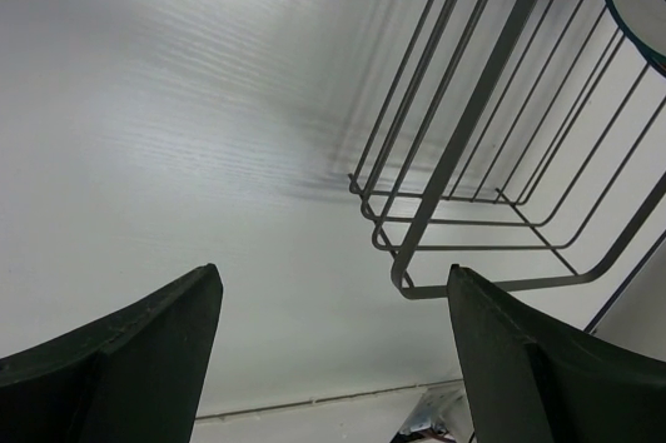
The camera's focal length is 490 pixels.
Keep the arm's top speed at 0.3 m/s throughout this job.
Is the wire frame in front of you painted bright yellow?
No, the wire frame is dark grey, not bright yellow.
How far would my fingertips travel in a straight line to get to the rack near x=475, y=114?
~0.125m.
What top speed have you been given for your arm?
My arm's top speed is set to 0.3 m/s.
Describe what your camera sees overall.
Two dark gripper fingers reach in from the bottom corners in front of a plain, pale, slightly shiny surface. A grey metal wire rack is on the right, with part of a rounded, dark-rimmed object at the upper right corner. Near the bottom there is a thin line across the pale surface and a partly visible cluttered item.
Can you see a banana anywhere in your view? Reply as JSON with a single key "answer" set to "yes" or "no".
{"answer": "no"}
